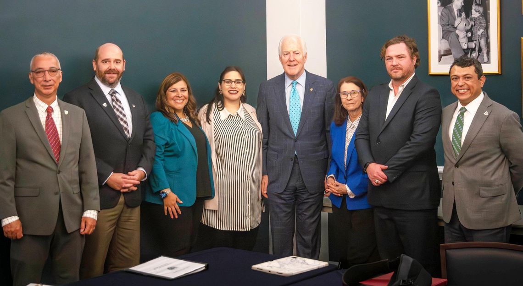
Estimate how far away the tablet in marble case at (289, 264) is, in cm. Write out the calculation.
Edge pixels: (251, 268), (328, 263)
Actual span ≈ 35.0 cm
Span in the image = √((328 − 251)² + (268 − 263)²) = 77 px
Focal length ≈ 550 px
Distance = focal length × actual span / span in the image = 550 × 35.0 / 77 = 250.0 cm
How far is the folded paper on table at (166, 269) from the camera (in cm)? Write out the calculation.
Edge pixels: (125, 269), (207, 264)
Actual span ≈ 37.0 cm
Span in the image = √((207 − 125)² + (269 − 264)²) = 82 px
Distance = focal length × actual span / span in the image = 550 × 37.0 / 82 = 248.2 cm
